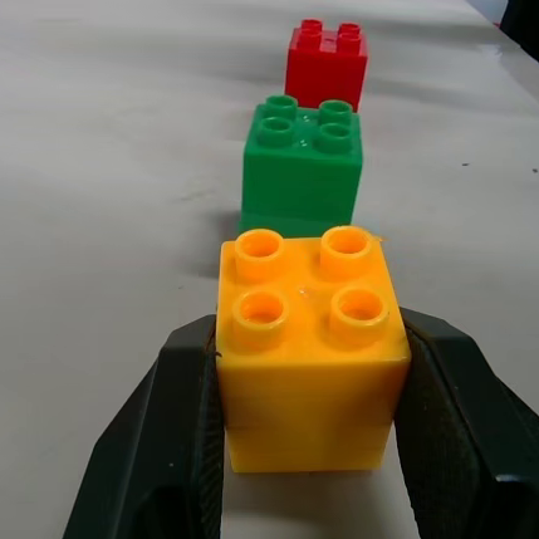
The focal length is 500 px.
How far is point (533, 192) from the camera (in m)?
0.187
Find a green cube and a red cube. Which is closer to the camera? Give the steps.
Green cube: pixel (302, 168), depth ~ 12.6 cm
Red cube: pixel (327, 62), depth ~ 18.7 cm
Comparison: 12.6 < 18.7
Closer: green cube
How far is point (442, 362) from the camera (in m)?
0.072
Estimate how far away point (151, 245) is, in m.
0.148
